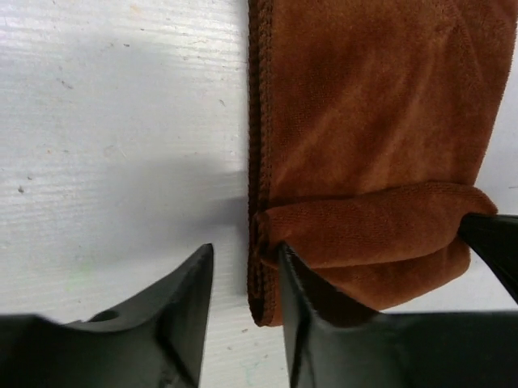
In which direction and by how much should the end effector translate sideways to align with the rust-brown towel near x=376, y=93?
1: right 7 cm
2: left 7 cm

1

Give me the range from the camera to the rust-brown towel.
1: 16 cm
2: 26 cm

1

